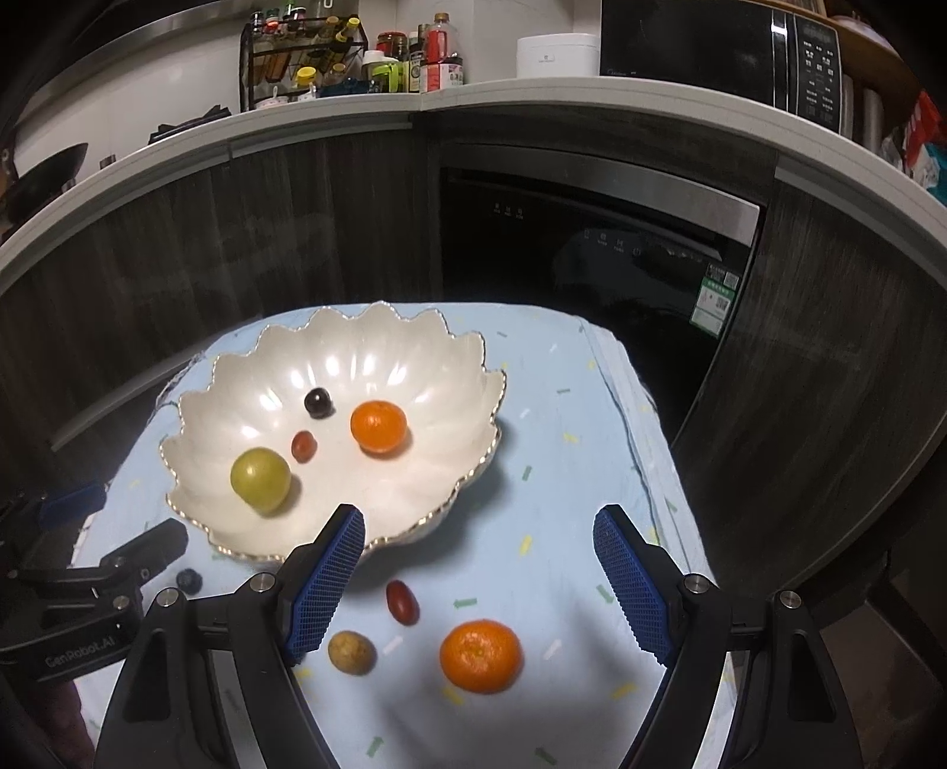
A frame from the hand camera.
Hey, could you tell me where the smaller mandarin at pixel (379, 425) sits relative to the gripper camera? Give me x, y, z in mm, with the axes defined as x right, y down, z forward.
(-75, 12, 271)
